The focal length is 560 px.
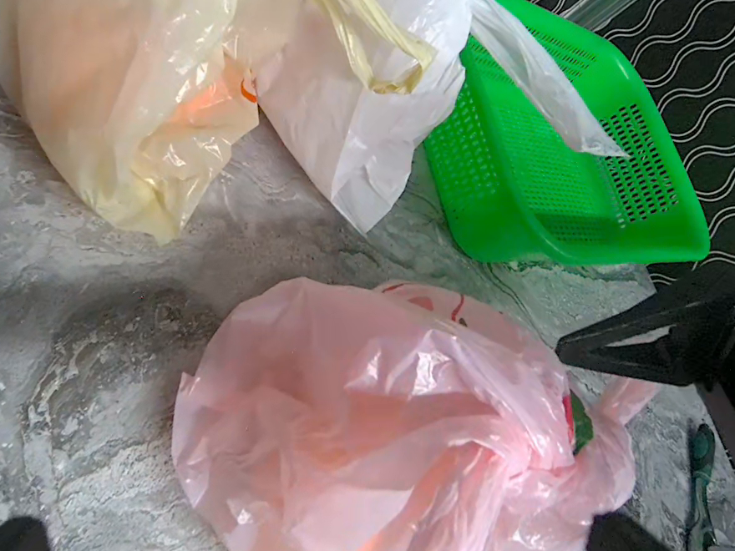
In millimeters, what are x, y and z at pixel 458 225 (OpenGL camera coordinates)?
(80, 44, -512)

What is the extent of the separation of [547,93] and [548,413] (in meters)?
0.213

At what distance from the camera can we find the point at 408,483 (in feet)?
0.729

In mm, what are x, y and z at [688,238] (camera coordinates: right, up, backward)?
(362, 43, -666)

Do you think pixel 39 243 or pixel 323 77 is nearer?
pixel 39 243

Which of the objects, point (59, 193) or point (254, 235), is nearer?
point (59, 193)

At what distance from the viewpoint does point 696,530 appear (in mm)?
600

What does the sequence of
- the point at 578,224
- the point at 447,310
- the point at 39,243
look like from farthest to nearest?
the point at 578,224 → the point at 39,243 → the point at 447,310

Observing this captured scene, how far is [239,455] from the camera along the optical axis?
266mm

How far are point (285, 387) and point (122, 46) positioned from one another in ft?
0.525

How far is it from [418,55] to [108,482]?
25.3cm

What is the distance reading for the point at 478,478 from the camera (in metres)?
0.206

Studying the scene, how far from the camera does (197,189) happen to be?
1.052 feet

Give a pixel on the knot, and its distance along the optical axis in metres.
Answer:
[524, 454], 0.223 metres

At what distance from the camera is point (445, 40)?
32.6cm

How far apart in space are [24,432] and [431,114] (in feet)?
0.950

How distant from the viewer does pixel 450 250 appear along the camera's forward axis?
1.707ft

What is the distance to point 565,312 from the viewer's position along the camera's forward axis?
0.611m
